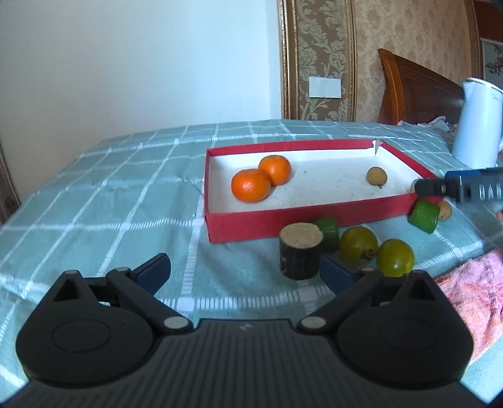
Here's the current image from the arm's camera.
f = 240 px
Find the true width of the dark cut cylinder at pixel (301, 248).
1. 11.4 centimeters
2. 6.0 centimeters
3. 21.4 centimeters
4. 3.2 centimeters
4
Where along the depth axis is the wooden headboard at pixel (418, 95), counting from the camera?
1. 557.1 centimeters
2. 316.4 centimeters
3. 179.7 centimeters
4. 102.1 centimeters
4
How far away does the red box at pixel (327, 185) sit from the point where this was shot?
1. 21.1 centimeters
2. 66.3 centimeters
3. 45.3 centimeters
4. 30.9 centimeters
4
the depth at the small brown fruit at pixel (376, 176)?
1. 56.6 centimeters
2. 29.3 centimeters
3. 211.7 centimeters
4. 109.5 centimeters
2
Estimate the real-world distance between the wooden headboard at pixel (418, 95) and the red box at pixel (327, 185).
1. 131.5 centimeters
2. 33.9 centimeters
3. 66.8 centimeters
1
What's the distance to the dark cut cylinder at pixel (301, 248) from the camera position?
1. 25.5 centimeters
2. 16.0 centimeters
2
